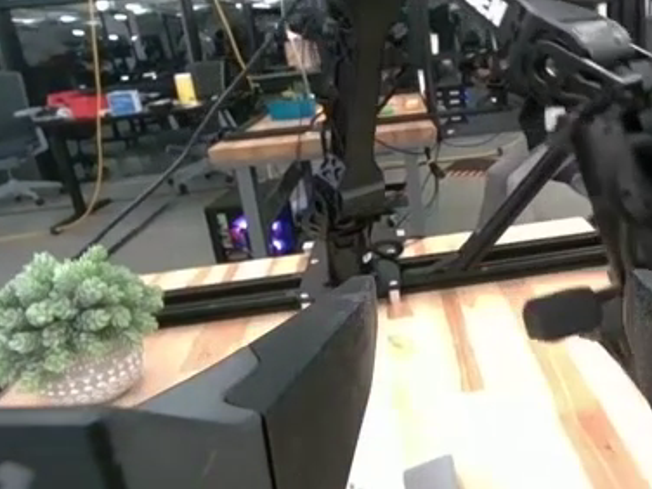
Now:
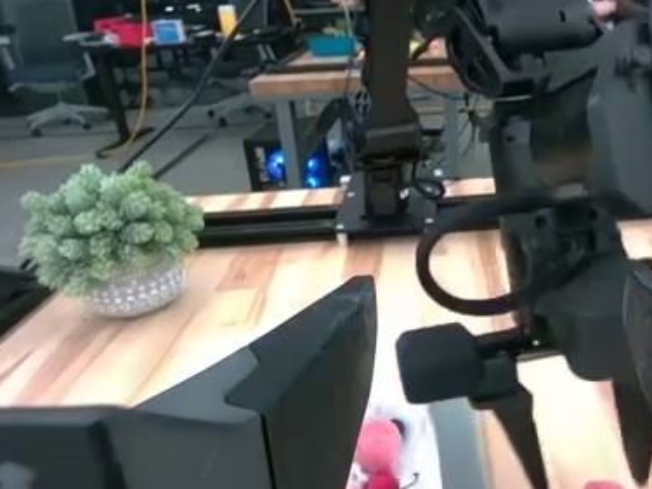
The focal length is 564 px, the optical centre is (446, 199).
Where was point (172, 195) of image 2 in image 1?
[129, 278]
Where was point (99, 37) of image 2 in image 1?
[52, 111]
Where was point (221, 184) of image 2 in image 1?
[182, 255]
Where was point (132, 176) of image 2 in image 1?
[87, 261]
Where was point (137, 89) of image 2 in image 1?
[93, 161]
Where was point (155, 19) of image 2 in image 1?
[110, 91]
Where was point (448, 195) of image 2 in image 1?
[409, 255]
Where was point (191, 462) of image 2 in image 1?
on the gripper
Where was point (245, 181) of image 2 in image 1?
[208, 249]
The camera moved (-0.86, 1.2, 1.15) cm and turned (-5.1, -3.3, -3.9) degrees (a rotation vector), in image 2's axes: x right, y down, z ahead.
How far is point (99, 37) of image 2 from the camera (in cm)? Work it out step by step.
Match in image 1: (52, 111)
Lens distortion: small
Without the rotation = (52, 111) rotated by (5.1, 3.3, 3.9) degrees = (100, 38)
Parallax in x = 100 - 99 = 1 px, too small to triangulate
Estimated depth ≈ 428.3 cm
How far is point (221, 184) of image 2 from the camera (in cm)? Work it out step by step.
Match in image 1: (182, 255)
Lens distortion: small
Without the rotation = (182, 255) rotated by (5.1, 3.3, 3.9) degrees = (220, 187)
Parallax in y = 187 - 184 = 3 px, too small to triangulate
Estimated depth ≈ 341.8 cm
